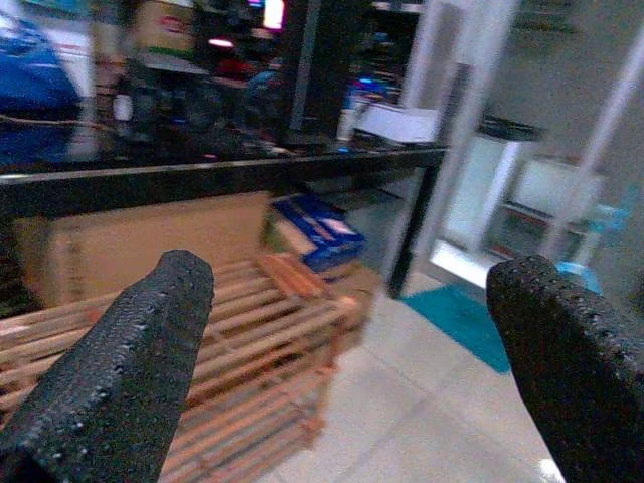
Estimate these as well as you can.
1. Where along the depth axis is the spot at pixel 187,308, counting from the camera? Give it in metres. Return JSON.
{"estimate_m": 0.082}
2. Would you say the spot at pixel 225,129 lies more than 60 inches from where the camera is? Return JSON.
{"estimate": false}
